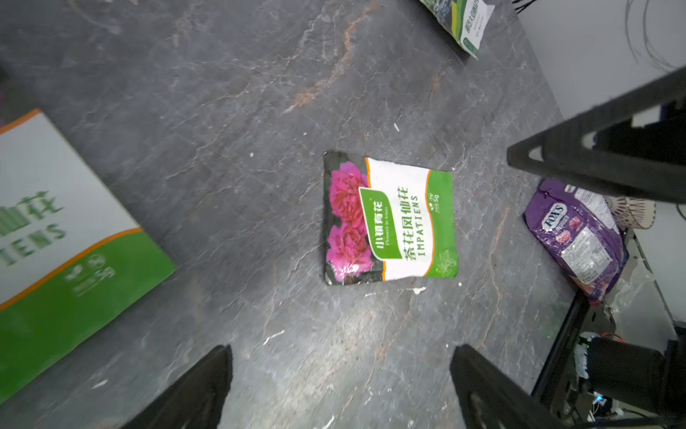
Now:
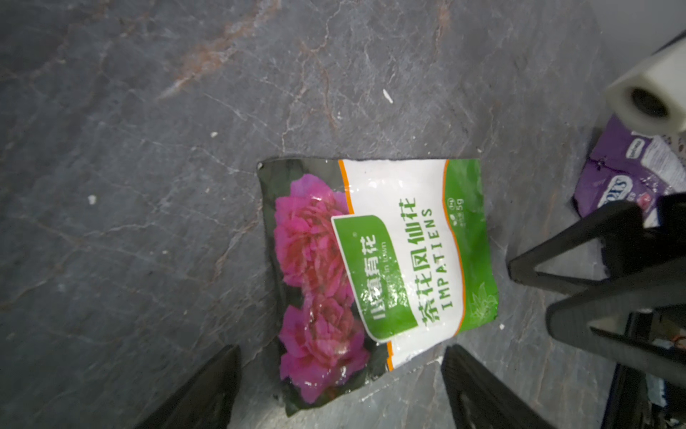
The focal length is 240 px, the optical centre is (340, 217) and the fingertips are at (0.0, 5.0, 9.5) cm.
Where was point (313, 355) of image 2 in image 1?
[343, 253]
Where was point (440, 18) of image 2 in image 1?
[434, 85]
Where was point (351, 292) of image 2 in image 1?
[365, 229]
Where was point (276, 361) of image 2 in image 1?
[324, 253]
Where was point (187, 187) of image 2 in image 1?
[290, 157]
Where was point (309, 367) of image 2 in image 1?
[341, 259]
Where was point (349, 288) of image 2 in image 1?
[365, 227]
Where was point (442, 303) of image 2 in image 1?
[418, 252]
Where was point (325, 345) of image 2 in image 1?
[350, 250]
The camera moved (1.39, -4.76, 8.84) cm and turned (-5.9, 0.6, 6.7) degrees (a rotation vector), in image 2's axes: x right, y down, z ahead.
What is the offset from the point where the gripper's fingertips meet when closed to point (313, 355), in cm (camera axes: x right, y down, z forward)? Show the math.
In image 1: (343, 253)
Lens distortion: small
Corrected for the turn = (343, 253) rotated by (5.9, -0.6, -6.7) degrees = (343, 228)
Parallax in y = 228 - 355 = -127 px
Pixels from centre = 228 - 217 = 11 px
Depth = (focal length · move down - pixels from centre · move ahead) / parallax = (240 · (-4.76) - 11 · 8.84) / (-127) = (-1142.4 - 97.24) / (-127) = -1239.64 / (-127) = 9.8 cm
Right of the camera ≈ -1.1 cm
Down from the camera ≈ 5.3 cm
Offset = (right, down, depth) - fingertips = (-1.1, 5.3, 9.8) - (0.0, 5.0, 9.5) = (-1.1, 0.3, 0.3) cm
Between the fingers? yes
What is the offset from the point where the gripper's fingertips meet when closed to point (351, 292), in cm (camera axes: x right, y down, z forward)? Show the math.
In image 1: (365, 229)
Lens distortion: small
Corrected for the turn = (365, 229) rotated by (5.9, -0.6, -6.7) degrees = (362, 201)
Parallax in y = 201 - 292 = -91 px
Pixels from centre = 201 - 217 = -16 px
Depth = (focal length · move down - pixels from centre · move ahead) / parallax = (240 · (-4.76) - (-16) · 8.84) / (-91) = (-1142.4 - (-141.44)) / (-91) = -1000.96 / (-91) = 11.0 cm
Right of the camera = (x - centre x) · depth / focal length = (351 - 340) · 11.0 / 240 = 0.5 cm
Down from the camera = (y - centre y) · depth / focal length = (292 - 217) · 11.0 / 240 = 3.4 cm
Offset = (right, down, depth) - fingertips = (0.5, 3.4, 11.0) - (0.0, 5.0, 9.5) = (0.5, -1.6, 1.5) cm
Between the fingers? no
